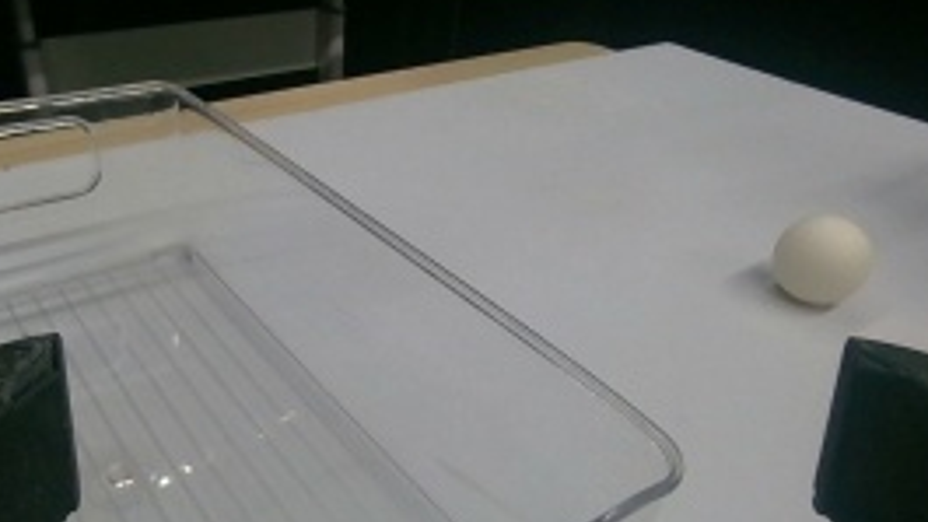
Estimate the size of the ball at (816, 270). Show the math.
True size ≈ 4.0 cm
Opposite edges: (801, 301), (842, 220)
Apparent size = √((842 - 801)² + (301 - 220)²) = 91 px
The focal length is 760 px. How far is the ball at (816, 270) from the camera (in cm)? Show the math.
Depth = focal length · true size / apparent size = 760 · 4.0 / 91 = 33.4 cm
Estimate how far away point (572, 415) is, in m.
0.177
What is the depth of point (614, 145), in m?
0.502
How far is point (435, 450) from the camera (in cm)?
23.7
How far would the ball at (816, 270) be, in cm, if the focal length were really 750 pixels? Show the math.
Depth = focal length · true size / apparent size = 750 · 4.0 / 91 = 33.0 cm
